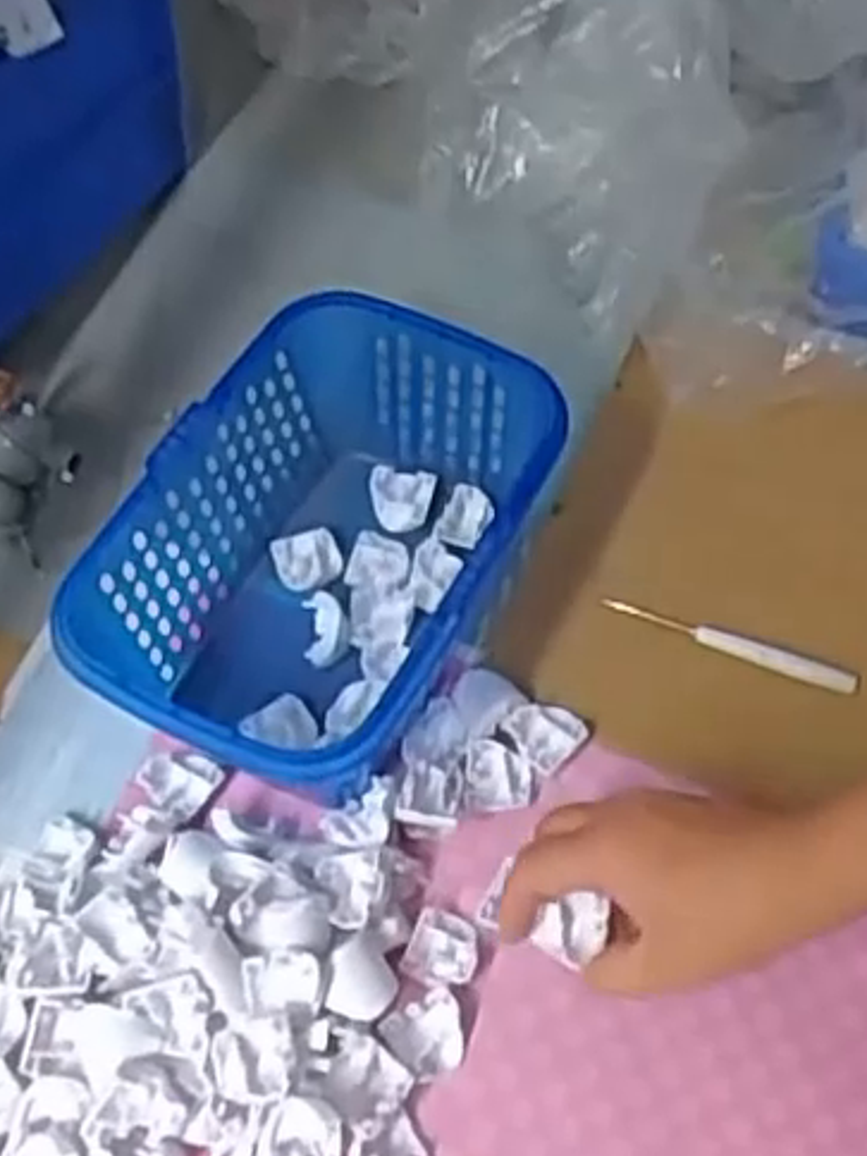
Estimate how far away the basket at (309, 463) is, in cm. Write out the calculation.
Edge pixels: (463, 328), (171, 738)
Real size ~ 23.5 cm
Size in the image = sqrt((463 - 171)**2 + (738 - 328)**2) = 503 px
Focal length ~ 1370 px
Depth = focal length * real size / size in the image = 1370 * 23.5 / 503 = 64.0 cm
